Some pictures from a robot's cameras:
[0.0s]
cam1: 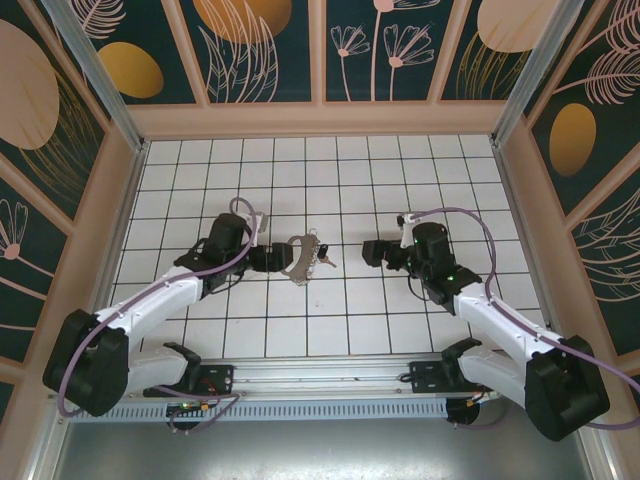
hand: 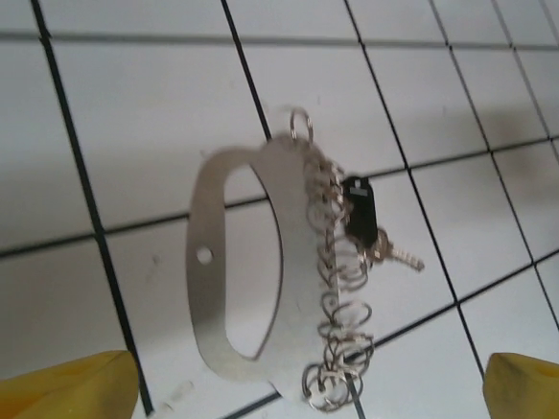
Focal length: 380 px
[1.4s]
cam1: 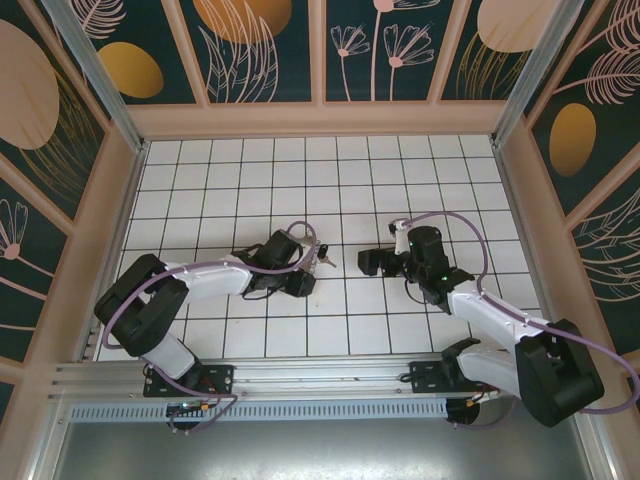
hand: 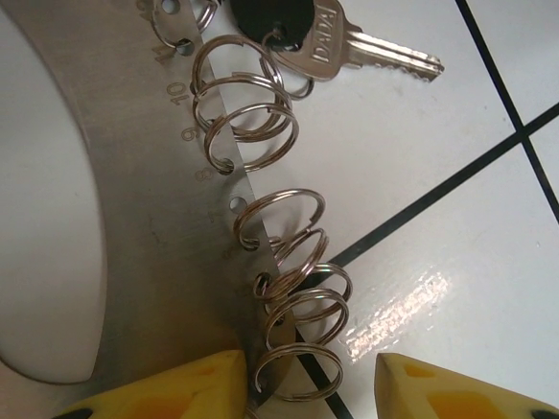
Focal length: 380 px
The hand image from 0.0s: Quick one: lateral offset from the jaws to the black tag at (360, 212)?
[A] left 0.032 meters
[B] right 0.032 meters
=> [B]
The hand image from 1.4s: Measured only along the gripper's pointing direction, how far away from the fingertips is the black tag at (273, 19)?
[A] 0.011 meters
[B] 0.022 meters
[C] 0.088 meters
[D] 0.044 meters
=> [D]
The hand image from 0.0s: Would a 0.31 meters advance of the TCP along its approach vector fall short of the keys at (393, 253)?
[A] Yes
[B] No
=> [B]
